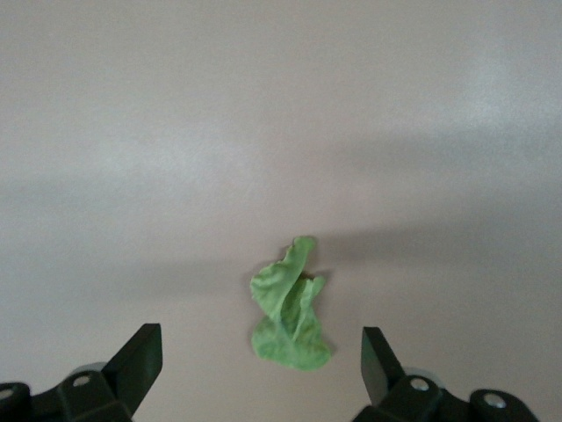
Going straight from the leaf at pixel 289,307 to the spot at pixel 266,189 covers 10.6 centimeters.
The distance from the camera to the leaf at pixel 289,307 is 29.7 centimeters.
In this image, the depth of the spot at pixel 426,20 is roughly 27.6 centimeters.
Judging by eye, the spot at pixel 401,99 is 28.7 centimeters from the camera.
Relative to the camera, the spot at pixel 202,266 sits at a depth of 32.2 centimeters.
The spot at pixel 266,189 appears at a camera distance of 30.6 centimeters.
The spot at pixel 385,214 lies at roughly 30.4 centimeters from the camera.
